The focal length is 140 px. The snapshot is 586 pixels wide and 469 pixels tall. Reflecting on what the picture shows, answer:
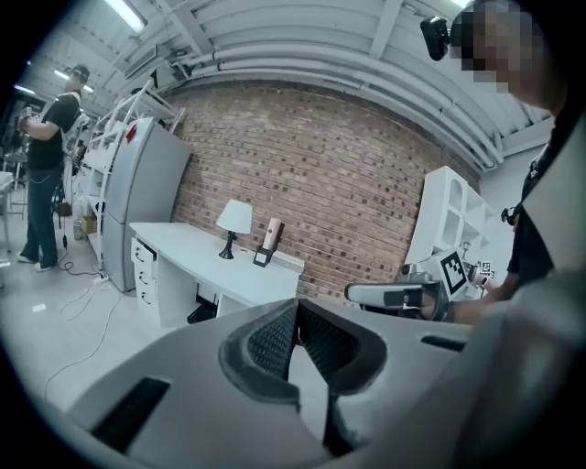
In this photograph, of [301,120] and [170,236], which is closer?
[170,236]

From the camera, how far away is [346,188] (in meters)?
1.05

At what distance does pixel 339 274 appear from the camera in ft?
3.57

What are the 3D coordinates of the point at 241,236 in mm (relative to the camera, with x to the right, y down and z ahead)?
(-465, 49, 1144)

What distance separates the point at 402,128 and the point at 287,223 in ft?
4.82

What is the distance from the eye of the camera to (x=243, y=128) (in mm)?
1096

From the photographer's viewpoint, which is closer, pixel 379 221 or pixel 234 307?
pixel 234 307

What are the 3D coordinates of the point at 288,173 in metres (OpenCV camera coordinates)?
(-0.053, -0.472, 1.082)

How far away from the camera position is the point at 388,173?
100.8cm

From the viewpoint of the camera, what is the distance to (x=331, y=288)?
3.605 ft

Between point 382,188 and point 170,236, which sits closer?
point 170,236

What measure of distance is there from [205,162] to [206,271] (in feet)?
3.71

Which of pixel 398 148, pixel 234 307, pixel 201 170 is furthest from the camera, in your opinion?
pixel 201 170

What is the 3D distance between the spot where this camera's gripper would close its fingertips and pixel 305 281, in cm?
107.4

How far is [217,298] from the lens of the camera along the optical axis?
1.11 meters

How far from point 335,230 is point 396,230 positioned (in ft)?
1.76

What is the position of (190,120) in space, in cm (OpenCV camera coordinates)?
(-124.2, -131.9, 114.2)

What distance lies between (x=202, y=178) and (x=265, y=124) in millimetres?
791

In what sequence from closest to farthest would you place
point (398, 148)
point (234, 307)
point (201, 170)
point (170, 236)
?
point (234, 307) → point (170, 236) → point (398, 148) → point (201, 170)

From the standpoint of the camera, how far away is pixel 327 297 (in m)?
1.11

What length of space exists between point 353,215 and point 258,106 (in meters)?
1.39

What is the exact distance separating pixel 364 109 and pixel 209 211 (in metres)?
1.78

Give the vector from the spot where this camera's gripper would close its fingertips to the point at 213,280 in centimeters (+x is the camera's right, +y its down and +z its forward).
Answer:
(-37.4, 17.0, 43.9)

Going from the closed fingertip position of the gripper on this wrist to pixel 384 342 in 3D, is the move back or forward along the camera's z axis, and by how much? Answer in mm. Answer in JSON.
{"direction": "back", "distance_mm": 67}

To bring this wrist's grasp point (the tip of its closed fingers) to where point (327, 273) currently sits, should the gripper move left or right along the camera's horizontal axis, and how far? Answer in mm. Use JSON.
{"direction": "right", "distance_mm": 255}

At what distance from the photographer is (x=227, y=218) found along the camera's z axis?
2.403 feet

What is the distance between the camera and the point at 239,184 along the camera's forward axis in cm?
112.3
